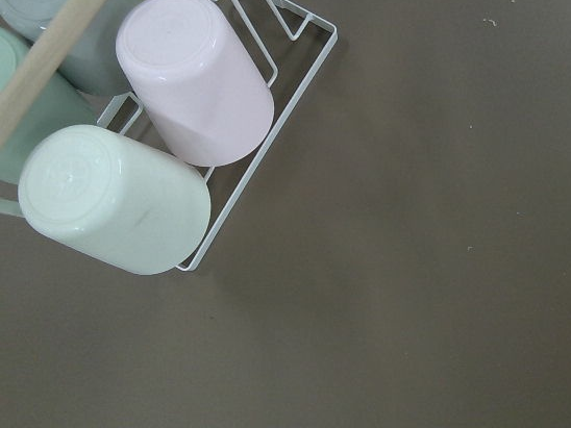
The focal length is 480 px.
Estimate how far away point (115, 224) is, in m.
0.232
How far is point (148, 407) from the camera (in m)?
0.361
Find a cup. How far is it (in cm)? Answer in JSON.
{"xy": [202, 90], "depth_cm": 24.7}
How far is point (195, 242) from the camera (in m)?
0.292
